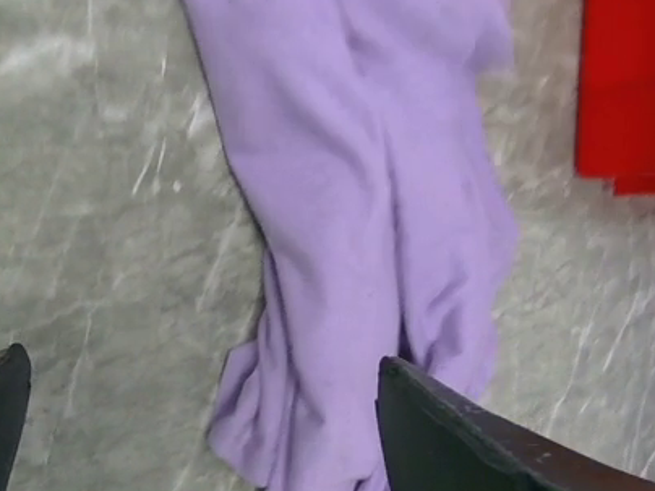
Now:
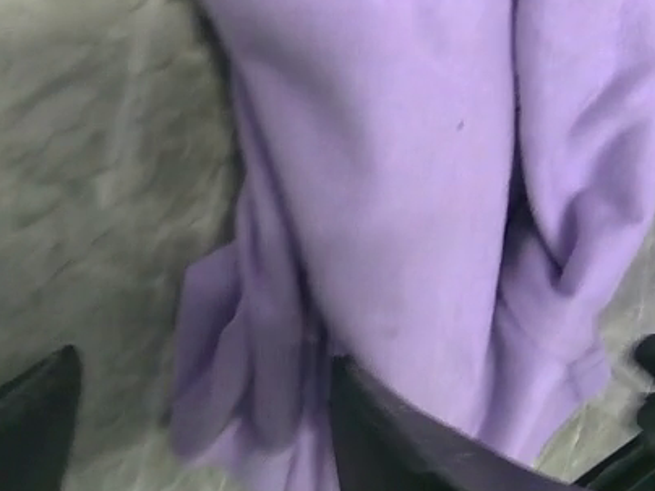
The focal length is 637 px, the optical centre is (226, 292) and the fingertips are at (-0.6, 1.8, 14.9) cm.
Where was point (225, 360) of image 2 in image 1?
[245, 397]
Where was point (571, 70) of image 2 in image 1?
[426, 278]
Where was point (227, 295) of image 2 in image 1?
[249, 366]
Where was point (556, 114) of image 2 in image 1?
[420, 299]
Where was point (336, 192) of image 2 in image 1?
[308, 315]
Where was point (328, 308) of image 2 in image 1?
[300, 366]
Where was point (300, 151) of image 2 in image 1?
[293, 295]
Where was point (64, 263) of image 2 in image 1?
[175, 334]
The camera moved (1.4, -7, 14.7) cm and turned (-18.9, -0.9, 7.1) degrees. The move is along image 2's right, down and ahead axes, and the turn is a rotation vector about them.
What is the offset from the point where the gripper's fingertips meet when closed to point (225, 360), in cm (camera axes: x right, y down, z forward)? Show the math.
Same point in image 1: (245, 397)
Lens distortion: small
Without the rotation = (245, 397) rotated by (18.9, 0.9, -7.1) degrees = (255, 182)
Disparity in y = 182 − 360 = -178 px
Pixels from centre = 182 − 292 = -110 px
Depth = (focal length × move down − pixels from centre × move ahead) ÷ disparity = (637 × (-7) − (-110) × 14.7) ÷ (-178) = (-4459 − (-1617)) ÷ (-178) = -2842 ÷ (-178) = 16.0 cm
Right of the camera = (x − centre x) × depth ÷ focal length = (225 − 226) × 16.0 ÷ 637 = 0.0 cm
Down from the camera = (y − centre y) × depth ÷ focal length = (360 − 292) × 16.0 ÷ 637 = 1.7 cm
From the fingertips = (right, down, depth) − fingertips = (0.0, 1.7, 16.0) − (-0.6, 1.8, 14.9) = (0.6, -0.1, 1.1) cm
If I closed now, would that point be between the fingertips? maybe
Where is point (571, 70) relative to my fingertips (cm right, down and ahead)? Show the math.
Same point in image 1: (426, 278)
Lens distortion: small
Without the rotation = (426, 278) rotated by (18.9, 0.9, -7.1) degrees = (435, 30)
Disparity in x = 435 − 571 = -136 px
Pixels from centre = 435 − 226 = 209 px
Depth = (focal length × move right − pixels from centre × move ahead) ÷ disparity = (637 × 1.4 − 209 × 14.7) ÷ (-136) = (891.8 − 3072.3) ÷ (-136) = -2180.5 ÷ (-136) = 16.0 cm
Right of the camera ≈ 8.8 cm
Down from the camera ≈ -5.7 cm
From the fingertips = (right, down, depth) − fingertips = (8.8, -5.7, 16.0) − (-0.6, 1.8, 14.9) = (9.4, -7.5, 1.1) cm
If I closed now, would that point be between the fingertips? no
